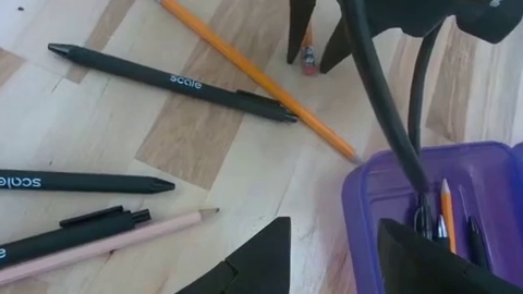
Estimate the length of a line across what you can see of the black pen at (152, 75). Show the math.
True size ≈ 14.6 cm
Opposite edges: (48, 45), (295, 116)
Size in pixels = √((295 − 48)² + (116 − 45)²) = 257 px
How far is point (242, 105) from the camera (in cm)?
22.3
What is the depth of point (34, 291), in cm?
17.3
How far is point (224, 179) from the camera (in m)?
0.217
